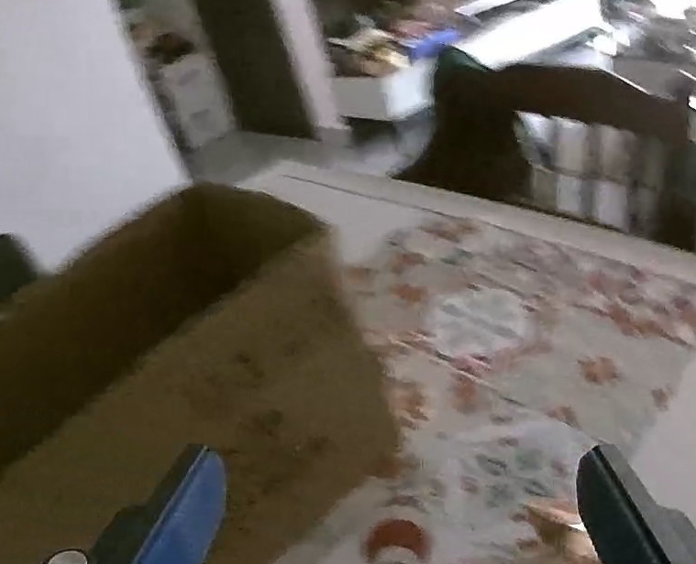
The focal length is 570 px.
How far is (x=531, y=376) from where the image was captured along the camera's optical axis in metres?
0.334

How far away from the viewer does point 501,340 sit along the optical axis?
369mm

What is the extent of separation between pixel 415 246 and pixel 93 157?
1099 mm

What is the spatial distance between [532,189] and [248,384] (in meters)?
0.606

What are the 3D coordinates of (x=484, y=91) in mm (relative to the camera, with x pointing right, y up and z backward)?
(169, 244, -672)

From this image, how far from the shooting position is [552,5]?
2.874 metres

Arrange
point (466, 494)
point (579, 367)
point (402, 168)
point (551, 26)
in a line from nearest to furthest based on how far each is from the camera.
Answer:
1. point (466, 494)
2. point (579, 367)
3. point (402, 168)
4. point (551, 26)

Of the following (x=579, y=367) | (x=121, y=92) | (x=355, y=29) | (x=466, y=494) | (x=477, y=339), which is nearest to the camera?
(x=466, y=494)

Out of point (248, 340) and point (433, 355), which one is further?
point (433, 355)

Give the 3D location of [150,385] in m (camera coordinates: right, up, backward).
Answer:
(-0.075, -0.038, -0.201)

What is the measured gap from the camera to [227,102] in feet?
11.578

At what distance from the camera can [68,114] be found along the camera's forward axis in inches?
47.71

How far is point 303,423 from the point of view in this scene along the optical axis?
0.259 m

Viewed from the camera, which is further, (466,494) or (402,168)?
(402,168)

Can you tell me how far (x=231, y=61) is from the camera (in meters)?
3.207

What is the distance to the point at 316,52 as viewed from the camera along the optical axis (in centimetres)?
254.2

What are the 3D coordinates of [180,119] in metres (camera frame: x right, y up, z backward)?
(-1.086, 1.040, -3.407)

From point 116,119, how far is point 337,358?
1.272 metres

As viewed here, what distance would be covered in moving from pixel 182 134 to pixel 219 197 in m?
3.424

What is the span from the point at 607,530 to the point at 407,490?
8.74 inches

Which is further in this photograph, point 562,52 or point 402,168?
point 562,52

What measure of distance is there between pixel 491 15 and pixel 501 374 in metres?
2.967

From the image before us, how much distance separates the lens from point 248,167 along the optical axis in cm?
300.9
